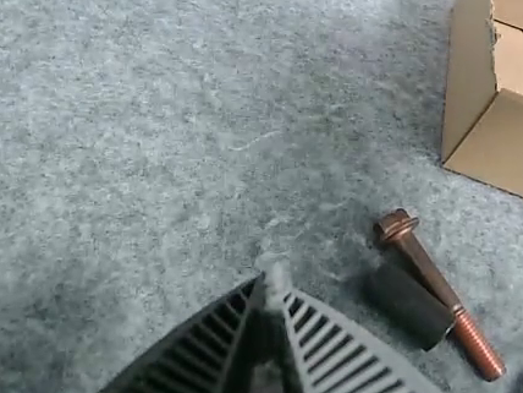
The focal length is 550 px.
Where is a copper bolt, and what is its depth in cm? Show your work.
Position in the image: (394, 228)
Endpoints: (386, 214), (505, 371)
Span in the image = √((505 − 386)² + (371 − 214)²) = 197 px
True span ≈ 7.5 cm
Distance from the camera = focal length × true span ÷ span in the image = 550 × 7.5 ÷ 197 = 20.9 cm
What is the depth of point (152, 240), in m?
0.20
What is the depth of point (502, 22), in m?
0.36
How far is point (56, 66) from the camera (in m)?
0.24
